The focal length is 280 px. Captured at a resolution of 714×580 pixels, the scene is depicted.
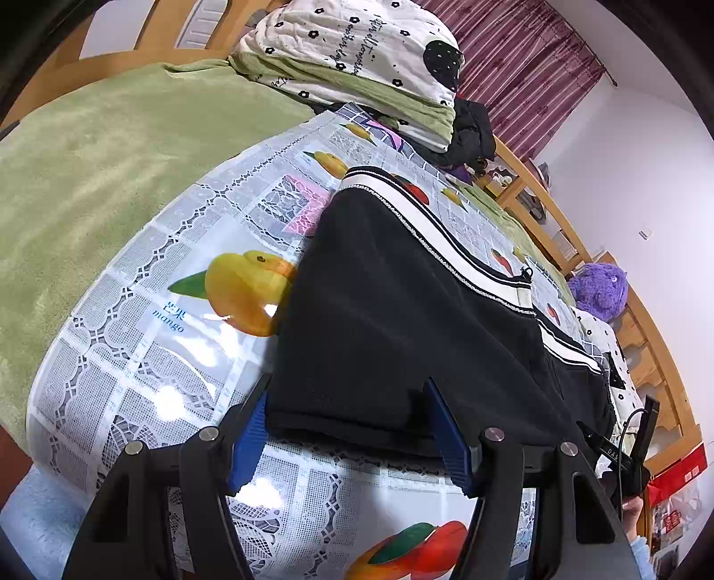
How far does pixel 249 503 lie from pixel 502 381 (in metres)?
0.188

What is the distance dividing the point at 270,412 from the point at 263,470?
0.025 meters

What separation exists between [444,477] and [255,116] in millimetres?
467

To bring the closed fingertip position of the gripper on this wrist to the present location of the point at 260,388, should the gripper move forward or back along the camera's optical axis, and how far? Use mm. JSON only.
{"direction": "back", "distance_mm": 31}

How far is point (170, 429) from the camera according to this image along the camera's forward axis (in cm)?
7.8

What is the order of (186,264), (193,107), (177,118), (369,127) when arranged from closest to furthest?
(186,264) < (177,118) < (193,107) < (369,127)

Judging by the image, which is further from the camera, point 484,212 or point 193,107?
point 484,212

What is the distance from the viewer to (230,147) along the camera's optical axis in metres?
0.218

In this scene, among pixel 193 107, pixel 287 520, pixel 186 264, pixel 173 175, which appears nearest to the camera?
pixel 287 520

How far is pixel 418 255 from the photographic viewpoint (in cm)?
21.0

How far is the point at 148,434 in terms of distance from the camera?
0.072 meters

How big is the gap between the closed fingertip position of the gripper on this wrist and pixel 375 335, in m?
0.026

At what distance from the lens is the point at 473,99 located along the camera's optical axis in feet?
5.433

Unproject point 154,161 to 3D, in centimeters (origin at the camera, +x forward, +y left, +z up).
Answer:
(14.8, 15.3, 11.5)

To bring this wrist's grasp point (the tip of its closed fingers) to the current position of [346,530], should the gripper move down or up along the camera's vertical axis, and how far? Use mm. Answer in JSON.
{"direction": "down", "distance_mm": 61}

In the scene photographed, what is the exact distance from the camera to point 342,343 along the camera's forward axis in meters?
0.122

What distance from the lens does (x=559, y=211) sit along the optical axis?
40.21 inches

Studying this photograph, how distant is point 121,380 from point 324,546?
10.6 cm

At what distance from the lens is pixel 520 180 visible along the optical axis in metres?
0.975

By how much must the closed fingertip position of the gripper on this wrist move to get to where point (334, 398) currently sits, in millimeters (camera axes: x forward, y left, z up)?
(-25, 7, 0)

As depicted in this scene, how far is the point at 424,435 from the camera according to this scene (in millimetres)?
110

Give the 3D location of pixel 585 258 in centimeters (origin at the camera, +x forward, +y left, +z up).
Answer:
(116.8, -138.7, 30.8)

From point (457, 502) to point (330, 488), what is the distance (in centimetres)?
8.4

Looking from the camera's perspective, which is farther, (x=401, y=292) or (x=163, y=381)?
(x=401, y=292)

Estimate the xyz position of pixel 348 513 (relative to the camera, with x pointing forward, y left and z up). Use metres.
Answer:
(0.097, 0.002, -0.090)

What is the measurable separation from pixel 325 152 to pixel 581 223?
2154mm

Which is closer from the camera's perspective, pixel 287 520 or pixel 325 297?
pixel 287 520
